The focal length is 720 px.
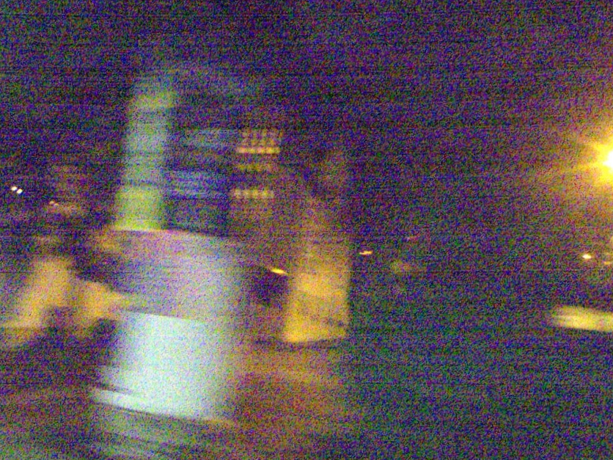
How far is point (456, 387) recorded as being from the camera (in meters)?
5.14

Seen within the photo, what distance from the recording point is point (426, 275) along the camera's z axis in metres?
6.18

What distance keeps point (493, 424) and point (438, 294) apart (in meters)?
1.07

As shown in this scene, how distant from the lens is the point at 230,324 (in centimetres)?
769

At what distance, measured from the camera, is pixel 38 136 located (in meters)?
10.8

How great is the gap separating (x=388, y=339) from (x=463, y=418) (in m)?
0.80

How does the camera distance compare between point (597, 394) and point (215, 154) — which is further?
point (215, 154)

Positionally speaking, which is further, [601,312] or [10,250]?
[10,250]

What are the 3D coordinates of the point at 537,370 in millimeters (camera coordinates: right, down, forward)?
(1523, 916, 5065)

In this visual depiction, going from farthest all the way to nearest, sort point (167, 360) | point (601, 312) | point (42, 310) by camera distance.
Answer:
point (42, 310), point (167, 360), point (601, 312)

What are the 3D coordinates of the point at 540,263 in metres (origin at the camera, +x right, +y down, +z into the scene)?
(1.76, 0.26, 5.88)

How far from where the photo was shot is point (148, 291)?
738 cm

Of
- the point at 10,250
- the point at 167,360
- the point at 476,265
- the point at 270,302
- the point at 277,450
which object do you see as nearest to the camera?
the point at 476,265

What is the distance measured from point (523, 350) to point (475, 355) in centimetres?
32

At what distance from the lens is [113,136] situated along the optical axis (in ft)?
28.8

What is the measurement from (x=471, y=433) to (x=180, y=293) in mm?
3355

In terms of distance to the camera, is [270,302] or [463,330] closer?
[463,330]

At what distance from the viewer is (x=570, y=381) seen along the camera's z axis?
5.10 metres

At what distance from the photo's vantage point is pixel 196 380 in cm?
733

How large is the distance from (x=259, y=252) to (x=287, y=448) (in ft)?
65.7

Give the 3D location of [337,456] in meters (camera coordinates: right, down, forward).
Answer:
(0.35, 2.47, 8.13)

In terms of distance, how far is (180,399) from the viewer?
7.23 m

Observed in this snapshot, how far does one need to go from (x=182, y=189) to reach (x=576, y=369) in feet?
13.5
